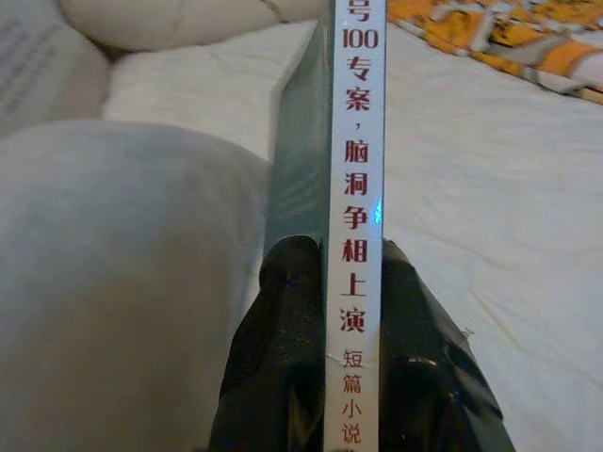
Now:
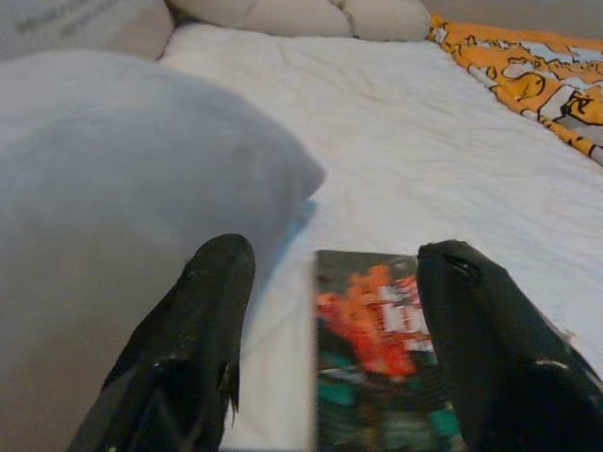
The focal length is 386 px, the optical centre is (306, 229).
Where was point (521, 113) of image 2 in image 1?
[454, 53]
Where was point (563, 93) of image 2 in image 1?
[488, 23]
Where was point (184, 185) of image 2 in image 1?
[148, 224]
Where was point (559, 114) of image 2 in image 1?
[486, 45]
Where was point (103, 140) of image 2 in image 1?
[72, 209]
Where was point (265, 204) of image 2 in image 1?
[224, 216]
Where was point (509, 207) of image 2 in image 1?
[455, 148]
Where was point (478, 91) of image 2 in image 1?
[411, 43]
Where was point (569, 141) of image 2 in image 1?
[501, 68]
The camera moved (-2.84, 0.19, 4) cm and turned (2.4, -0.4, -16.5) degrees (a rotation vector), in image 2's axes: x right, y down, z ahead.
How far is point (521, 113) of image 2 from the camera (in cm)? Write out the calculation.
Same point in image 1: (454, 53)
Lens distortion: small
With the camera's turn undone = (454, 53) rotated by (-2.4, 0.4, 16.5) degrees = (496, 120)
Parallax in x = 496 − 521 = -25 px
Pixels from centre = 496 − 306 = 190 px
Depth = (focal length × move right − pixels from centre × move ahead) / parallax = (386 × (-2.84) − 190 × 4) / (-25) = (-1096.24 − 760) / (-25) = -1856.24 / (-25) = 74.2 cm
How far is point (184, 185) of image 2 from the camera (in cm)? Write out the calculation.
Same point in image 1: (148, 224)
Lens distortion: small
With the camera's turn undone = (148, 224) rotated by (-2.4, 0.4, 16.5) degrees = (157, 196)
Parallax in x = 157 − 184 = -27 px
Pixels from centre = 157 − 306 = -149 px
Depth = (focal length × move right − pixels from centre × move ahead) / parallax = (386 × (-2.84) − (-149) × 4) / (-27) = (-1096.24 − (-596)) / (-27) = -500.24 / (-27) = 18.5 cm
